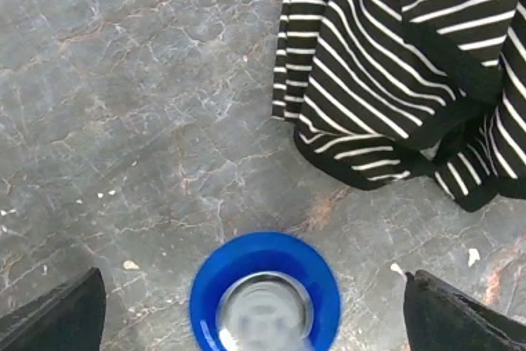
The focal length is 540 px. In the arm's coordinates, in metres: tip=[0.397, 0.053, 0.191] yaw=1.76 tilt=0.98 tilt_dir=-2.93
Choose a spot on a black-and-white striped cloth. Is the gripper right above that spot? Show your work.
Black-and-white striped cloth: at (481, 33)
Where the gripper would land: (255, 287)
Offset right in the image ~ 0.099 m
Offset up in the image ~ 0.111 m
Image right, in the arm's axes = (cos(yaw), sin(yaw)) = (cos(1.76), sin(1.76)) = (-0.188, 0.982)
Image up, in the arm's axes = (-sin(yaw), cos(yaw)) = (-0.982, -0.188)
Move = offset right * image right + offset up * image up = 0.099 * (-0.188, 0.982) + 0.111 * (-0.982, -0.188) = (-0.128, 0.076) m
New position = tip + move = (0.397, 0.053) + (-0.128, 0.076) = (0.269, 0.129) m
Length of the move = sqrt((-0.128)**2 + 0.076**2) = 0.149 m
Lined up (within 0.02 m)? 0.149 >= 0.02, so no
